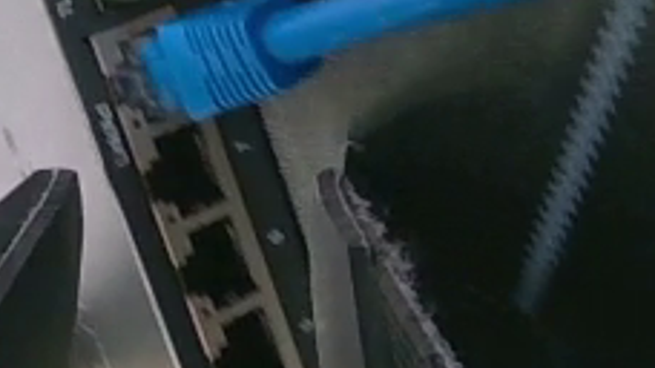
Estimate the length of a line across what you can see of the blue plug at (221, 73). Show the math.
True span ≈ 1.2 cm
Edge pixels: (201, 12), (234, 110)
Span in the image = √((234 − 201)² + (110 − 12)²) = 103 px
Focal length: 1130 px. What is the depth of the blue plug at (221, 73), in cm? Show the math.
Depth = focal length × true span ÷ span in the image = 1130 × 1.2 ÷ 103 = 13.2 cm
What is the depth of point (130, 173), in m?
0.156
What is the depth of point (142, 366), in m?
0.178
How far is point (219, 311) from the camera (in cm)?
16.0
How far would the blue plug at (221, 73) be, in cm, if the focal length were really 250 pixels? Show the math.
Depth = focal length × true span ÷ span in the image = 250 × 1.2 ÷ 103 = 2.9 cm
